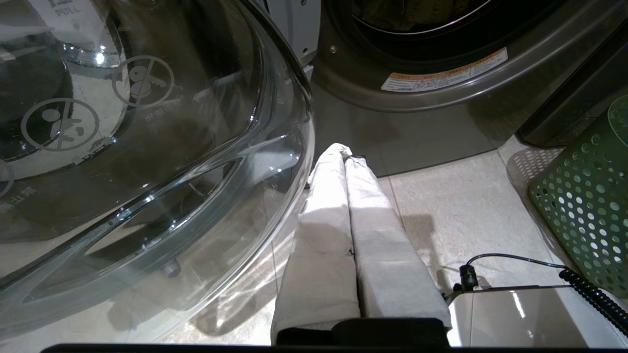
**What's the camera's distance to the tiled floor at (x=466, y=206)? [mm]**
838

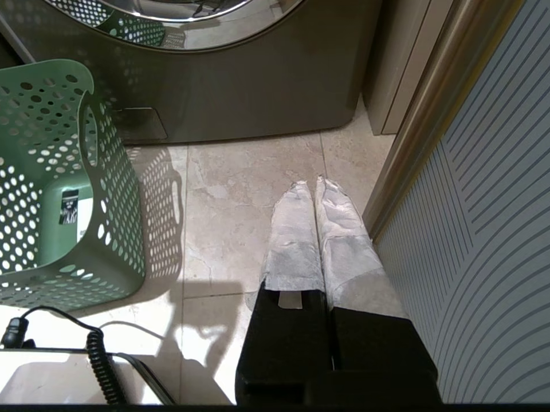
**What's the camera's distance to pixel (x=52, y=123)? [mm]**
743

